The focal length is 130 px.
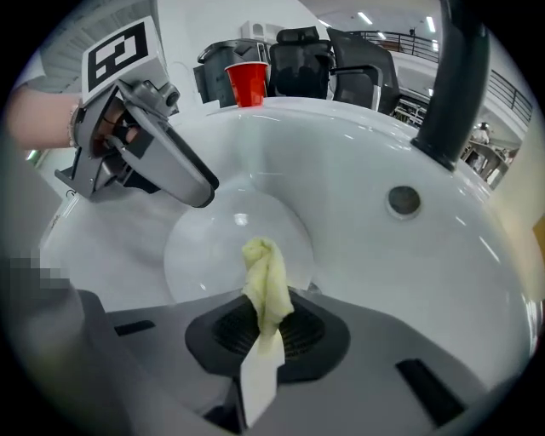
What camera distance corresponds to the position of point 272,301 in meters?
0.083

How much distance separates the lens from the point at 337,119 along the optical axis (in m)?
0.114

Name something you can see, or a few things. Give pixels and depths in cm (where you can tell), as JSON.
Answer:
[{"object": "twisted yellow cloth", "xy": [266, 282], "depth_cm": 9.3}, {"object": "plate", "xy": [231, 248]}]

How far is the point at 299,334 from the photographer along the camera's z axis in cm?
7.0

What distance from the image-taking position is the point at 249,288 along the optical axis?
3.49 inches

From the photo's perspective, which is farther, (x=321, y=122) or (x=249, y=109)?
(x=249, y=109)

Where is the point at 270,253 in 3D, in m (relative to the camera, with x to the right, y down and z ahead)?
(-0.002, 0.024, 0.101)

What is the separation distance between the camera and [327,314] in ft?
0.200

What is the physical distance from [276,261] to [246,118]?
21.6 centimetres

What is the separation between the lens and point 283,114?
0.143 metres

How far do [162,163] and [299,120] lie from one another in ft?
0.494

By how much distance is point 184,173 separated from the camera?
89 mm

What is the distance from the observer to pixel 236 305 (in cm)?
7.1

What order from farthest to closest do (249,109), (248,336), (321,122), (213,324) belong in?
(249,109) → (321,122) → (248,336) → (213,324)

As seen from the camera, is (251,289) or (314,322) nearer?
(314,322)

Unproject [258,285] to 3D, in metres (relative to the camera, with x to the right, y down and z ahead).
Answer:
(-0.011, 0.047, 0.091)

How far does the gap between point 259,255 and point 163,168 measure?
0.105 meters

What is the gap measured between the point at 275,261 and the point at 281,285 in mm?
19
